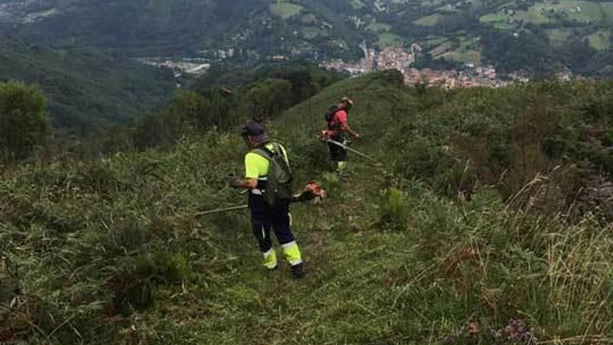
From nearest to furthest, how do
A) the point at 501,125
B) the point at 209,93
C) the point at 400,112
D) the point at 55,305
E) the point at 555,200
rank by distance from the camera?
the point at 55,305, the point at 555,200, the point at 501,125, the point at 400,112, the point at 209,93

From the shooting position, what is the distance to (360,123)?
18062 millimetres

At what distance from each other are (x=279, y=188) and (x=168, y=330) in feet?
6.85

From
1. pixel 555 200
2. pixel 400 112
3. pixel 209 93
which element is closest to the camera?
pixel 555 200

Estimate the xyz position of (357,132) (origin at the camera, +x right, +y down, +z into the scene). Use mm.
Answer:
(1510, -1171, 16906)

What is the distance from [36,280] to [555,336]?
4.31 m

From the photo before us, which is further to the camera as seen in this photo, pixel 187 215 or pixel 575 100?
pixel 575 100

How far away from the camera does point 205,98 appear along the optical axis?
62.4m

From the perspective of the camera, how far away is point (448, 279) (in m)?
5.01

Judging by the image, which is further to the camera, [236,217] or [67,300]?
[236,217]

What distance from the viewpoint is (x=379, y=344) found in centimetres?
462

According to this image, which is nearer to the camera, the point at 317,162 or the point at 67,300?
the point at 67,300

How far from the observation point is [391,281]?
5586mm

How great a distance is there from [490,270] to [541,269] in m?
0.41

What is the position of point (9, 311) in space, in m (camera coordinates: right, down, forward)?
(-2.47, 1.15, 4.77)

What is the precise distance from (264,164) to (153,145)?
639 inches

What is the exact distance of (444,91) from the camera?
22.2m

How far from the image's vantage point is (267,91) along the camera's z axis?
202 feet

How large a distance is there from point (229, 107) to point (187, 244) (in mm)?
46246

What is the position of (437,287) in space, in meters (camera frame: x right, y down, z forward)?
(1.14, 1.00, 4.97)

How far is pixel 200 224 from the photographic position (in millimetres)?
7469

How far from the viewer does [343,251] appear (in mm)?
7379

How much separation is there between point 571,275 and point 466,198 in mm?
4486
